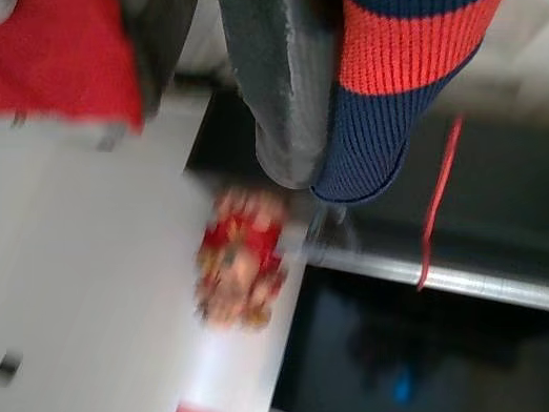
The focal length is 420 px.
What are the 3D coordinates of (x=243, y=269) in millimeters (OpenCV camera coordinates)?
(-95, 198, 1324)

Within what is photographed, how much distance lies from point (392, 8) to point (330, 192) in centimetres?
4.3

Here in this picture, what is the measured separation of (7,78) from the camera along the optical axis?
0.874 meters

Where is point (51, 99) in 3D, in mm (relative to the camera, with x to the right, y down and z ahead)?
(-464, -222, 894)

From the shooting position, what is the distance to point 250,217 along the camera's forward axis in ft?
4.418

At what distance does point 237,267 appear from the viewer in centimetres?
132.5

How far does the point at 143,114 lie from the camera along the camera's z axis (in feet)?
3.040

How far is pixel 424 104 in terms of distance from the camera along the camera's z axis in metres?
0.071

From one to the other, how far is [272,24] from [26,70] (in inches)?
37.63

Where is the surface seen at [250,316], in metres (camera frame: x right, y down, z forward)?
(-0.074, 0.356, 1.355)

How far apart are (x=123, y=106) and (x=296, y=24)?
889 mm

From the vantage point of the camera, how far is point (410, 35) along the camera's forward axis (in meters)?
0.070

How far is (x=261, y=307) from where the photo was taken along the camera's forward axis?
4.440 feet

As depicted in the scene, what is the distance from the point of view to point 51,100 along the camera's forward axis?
89.6 centimetres

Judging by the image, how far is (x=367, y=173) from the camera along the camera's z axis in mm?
87

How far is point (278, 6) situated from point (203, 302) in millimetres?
1355

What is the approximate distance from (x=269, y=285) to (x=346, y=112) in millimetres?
1284
